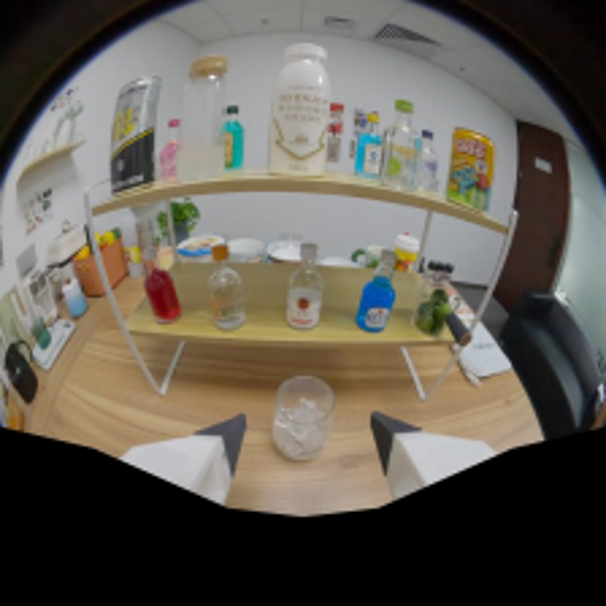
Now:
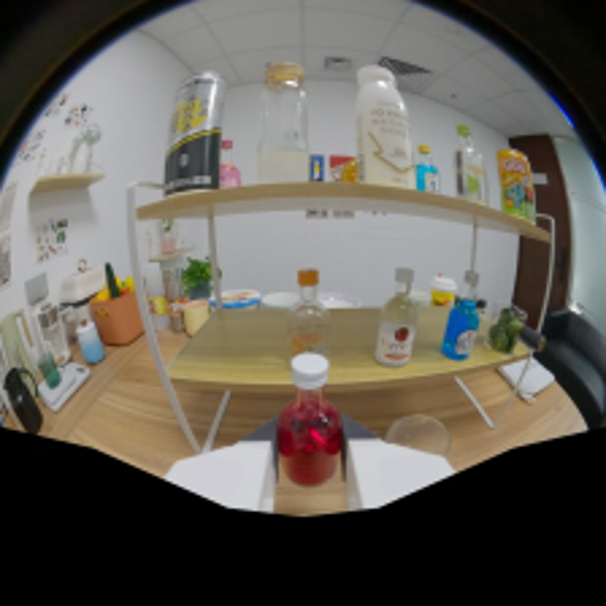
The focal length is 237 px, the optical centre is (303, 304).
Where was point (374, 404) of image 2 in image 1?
[311, 354]
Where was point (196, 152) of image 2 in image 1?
[131, 156]
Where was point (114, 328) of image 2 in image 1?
[95, 281]
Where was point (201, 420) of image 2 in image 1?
[163, 361]
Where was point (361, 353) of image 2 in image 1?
[278, 312]
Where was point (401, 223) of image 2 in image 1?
hidden
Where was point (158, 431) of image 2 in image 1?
[128, 373]
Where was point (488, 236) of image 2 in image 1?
hidden
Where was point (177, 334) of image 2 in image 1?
hidden
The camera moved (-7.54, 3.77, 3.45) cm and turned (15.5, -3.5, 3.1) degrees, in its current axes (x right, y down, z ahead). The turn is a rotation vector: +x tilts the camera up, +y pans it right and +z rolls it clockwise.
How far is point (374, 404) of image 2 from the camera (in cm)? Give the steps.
Same point in image 1: (311, 354)
Lens distortion: too large to triangulate
Depth ≈ 38.1 cm
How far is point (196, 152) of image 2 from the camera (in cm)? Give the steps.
Same point in image 1: (131, 156)
Lens distortion: too large to triangulate
Depth ≈ 15.3 cm
